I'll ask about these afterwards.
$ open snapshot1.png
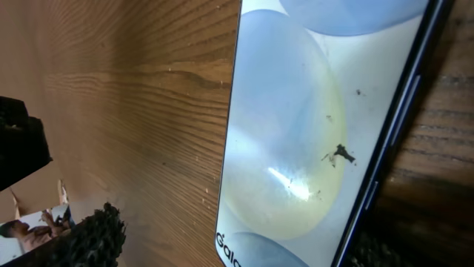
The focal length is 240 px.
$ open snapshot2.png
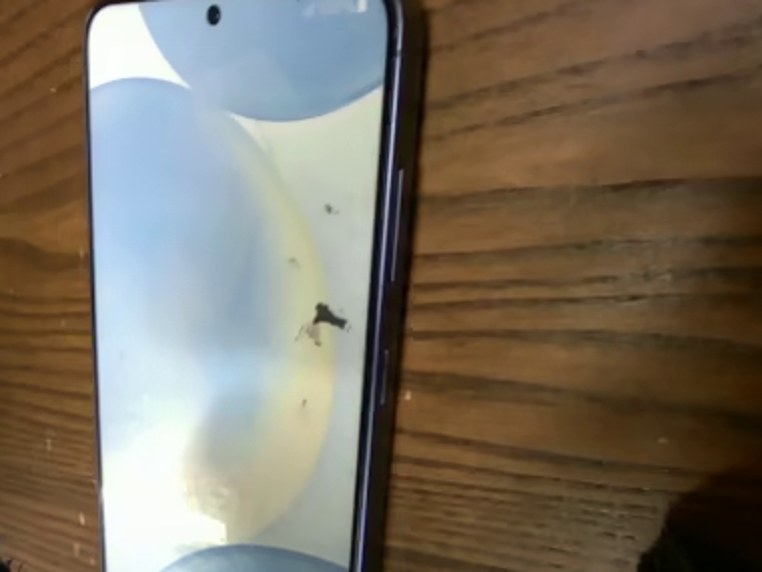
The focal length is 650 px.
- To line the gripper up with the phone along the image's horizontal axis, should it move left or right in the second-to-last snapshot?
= right
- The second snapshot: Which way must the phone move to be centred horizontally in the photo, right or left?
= right
